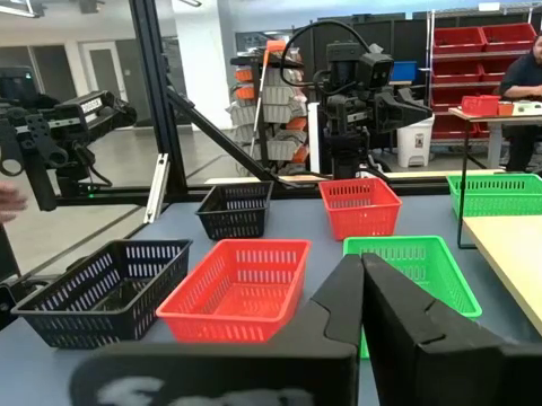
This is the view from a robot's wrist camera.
[request] Of the two objects the black basket located at 99,294 and the green basket located at 418,254, which is at the greater distance from the gripper's fingertips?
[reply] the black basket
[request] In comparison with the green basket located at 418,254, is the red basket located at 229,305 positioned left or right in the photo?
[reply] left
[request] Which vertical direction in the image takes the gripper away from the red basket located at 229,305, down or up?
[reply] up
